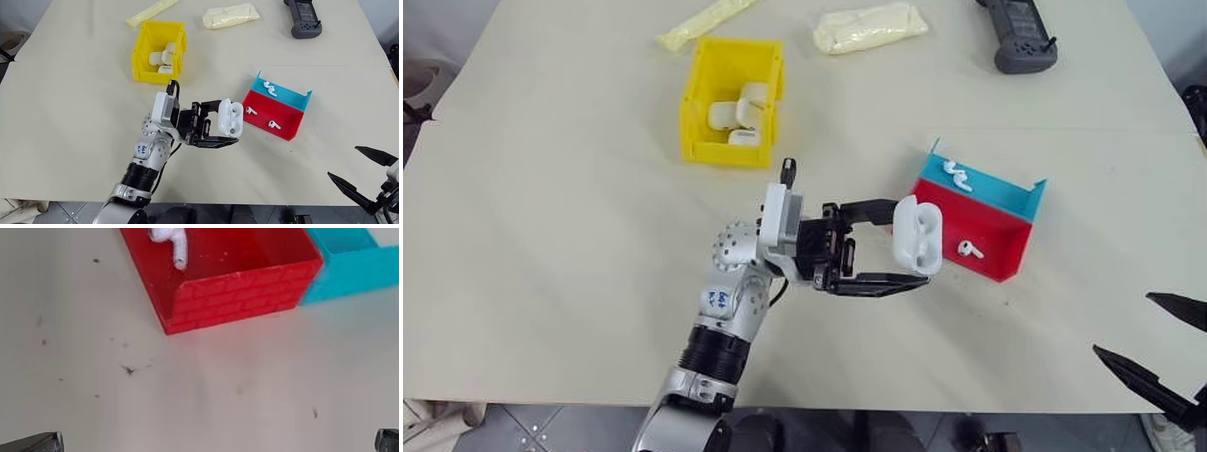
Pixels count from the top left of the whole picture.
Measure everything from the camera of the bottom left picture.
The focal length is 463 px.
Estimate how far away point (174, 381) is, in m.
0.241
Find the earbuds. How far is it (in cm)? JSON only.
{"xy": [167, 233], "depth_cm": 26.1}
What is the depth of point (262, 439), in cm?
23.5
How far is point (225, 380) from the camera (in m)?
0.247
